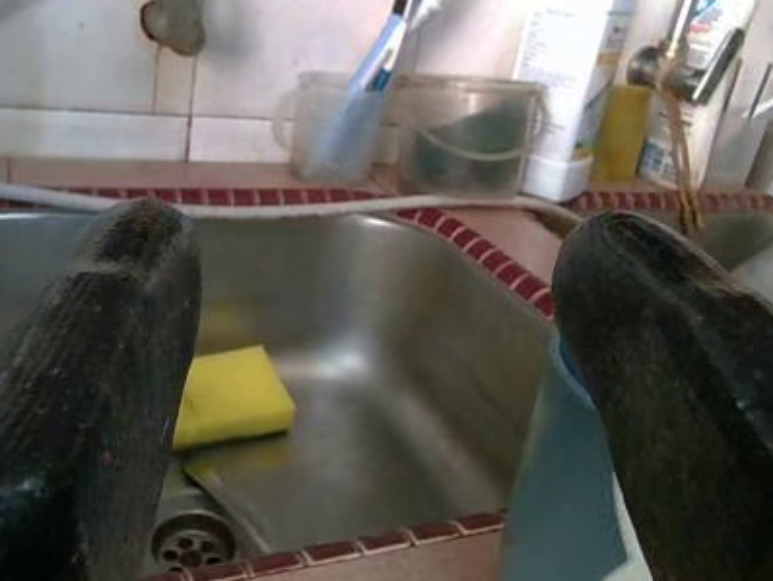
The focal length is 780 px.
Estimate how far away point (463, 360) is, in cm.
54.3
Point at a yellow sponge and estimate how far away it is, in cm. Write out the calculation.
Pixel: (232, 393)
Edges: (221, 354), (236, 439)
Span in the image = √((236 - 221)² + (439 - 354)²) = 86 px
Actual span ≈ 6.5 cm
Depth = focal length × actual span / span in the image = 780 × 6.5 / 86 = 59.0 cm
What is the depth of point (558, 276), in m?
0.11
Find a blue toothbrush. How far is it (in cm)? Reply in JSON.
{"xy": [381, 47], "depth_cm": 58.0}
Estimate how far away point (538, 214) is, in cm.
64.3
